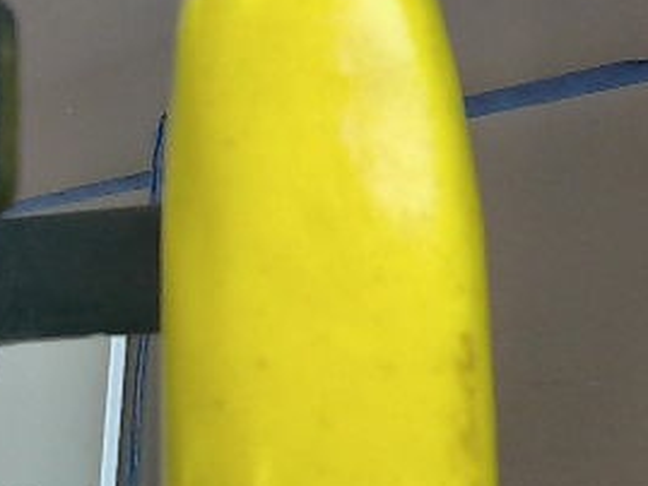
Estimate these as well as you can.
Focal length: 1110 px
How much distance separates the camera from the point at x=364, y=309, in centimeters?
Somewhere near 11.4 cm.
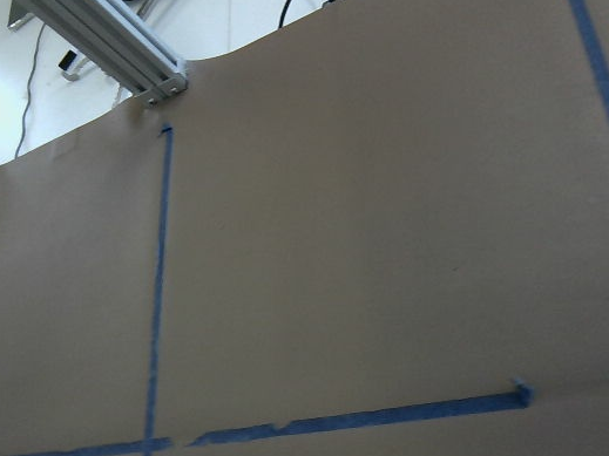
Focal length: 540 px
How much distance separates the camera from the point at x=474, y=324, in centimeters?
Somewhere near 36.0 cm.
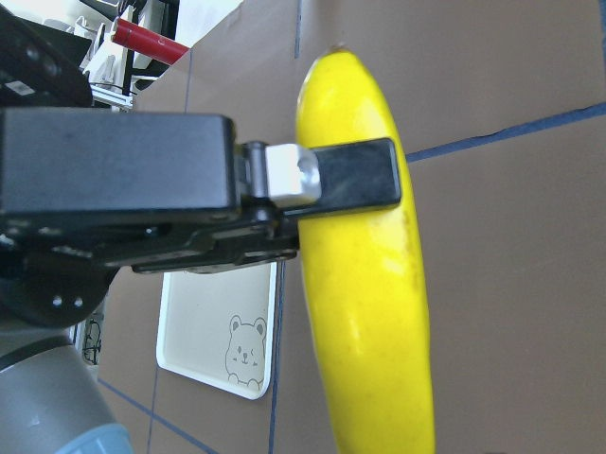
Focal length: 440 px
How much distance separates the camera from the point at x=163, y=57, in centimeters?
Somewhere near 117.6 cm.
